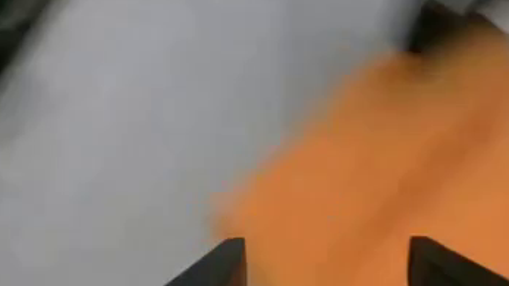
Prompt: How far forward of the tool tip is the cloth located at [453, 151], along the tool axis, in cm?
Response: 10.6

Prompt: Tell me the sideways offset of the cloth located at [453, 151] relative to the end effector. I need it in cm. Positive means right.
Response: +6.6

